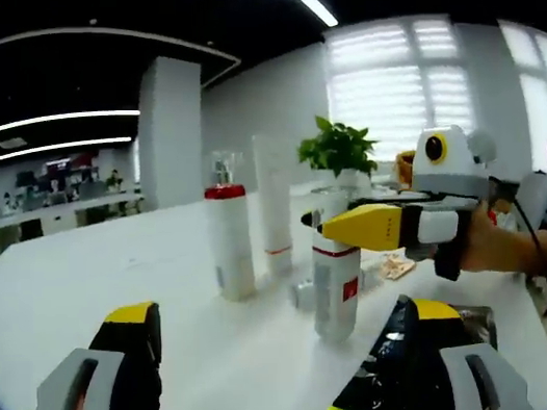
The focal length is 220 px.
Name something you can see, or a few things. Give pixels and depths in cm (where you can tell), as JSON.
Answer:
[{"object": "red collar", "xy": [226, 191], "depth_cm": 21.6}, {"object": "dark packet", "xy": [390, 388]}, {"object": "small sachet", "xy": [396, 267], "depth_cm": 26.4}, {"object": "tall white tube", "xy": [272, 201], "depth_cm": 28.3}, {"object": "potted plant", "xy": [339, 147], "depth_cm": 89.3}, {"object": "white table", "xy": [89, 285]}]

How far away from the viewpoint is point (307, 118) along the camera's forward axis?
2533 mm

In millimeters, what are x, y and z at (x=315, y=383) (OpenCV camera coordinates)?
(29, 126, 116)

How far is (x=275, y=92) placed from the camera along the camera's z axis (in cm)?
276.3

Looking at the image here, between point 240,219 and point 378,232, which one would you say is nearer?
point 378,232

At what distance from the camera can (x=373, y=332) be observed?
15.9cm

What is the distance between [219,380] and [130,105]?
16.201 feet

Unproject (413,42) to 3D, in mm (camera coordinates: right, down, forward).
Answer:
(1537, -1802, 1559)

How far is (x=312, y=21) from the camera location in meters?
2.015

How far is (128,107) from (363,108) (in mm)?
4308

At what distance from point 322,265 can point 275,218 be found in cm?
15.2

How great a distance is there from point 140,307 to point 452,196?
231 mm

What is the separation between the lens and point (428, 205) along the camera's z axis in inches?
4.82

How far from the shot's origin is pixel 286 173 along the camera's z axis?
0.297 m

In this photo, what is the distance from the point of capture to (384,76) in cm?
189.2

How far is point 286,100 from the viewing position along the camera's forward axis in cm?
267.6

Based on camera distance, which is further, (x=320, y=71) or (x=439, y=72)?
(x=320, y=71)

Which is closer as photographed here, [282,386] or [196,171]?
[282,386]
